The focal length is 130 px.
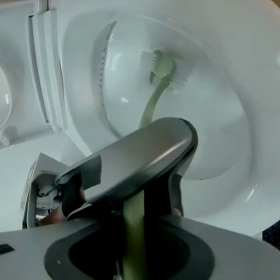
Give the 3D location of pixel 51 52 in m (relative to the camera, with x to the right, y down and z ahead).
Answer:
(-0.197, -0.204, 0.223)

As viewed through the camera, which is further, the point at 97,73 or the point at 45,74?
the point at 97,73

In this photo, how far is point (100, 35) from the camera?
0.787 feet

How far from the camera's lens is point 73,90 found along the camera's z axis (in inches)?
12.09

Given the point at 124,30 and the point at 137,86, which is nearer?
the point at 124,30

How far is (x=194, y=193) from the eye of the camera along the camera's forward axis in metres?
0.183

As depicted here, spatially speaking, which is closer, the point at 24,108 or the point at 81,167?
the point at 81,167

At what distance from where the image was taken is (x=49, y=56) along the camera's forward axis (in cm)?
23.4

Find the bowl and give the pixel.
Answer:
(270, 103)

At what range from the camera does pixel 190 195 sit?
182 millimetres

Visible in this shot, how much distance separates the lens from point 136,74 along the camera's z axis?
0.370 metres

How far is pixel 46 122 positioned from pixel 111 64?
284mm

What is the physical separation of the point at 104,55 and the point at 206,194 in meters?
0.400

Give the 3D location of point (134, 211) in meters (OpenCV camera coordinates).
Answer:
(-0.004, 0.054, 0.089)

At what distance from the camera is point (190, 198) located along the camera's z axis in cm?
17.7

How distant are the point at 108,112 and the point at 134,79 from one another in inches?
5.26

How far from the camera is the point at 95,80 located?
343 mm

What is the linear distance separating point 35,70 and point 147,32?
30.2cm
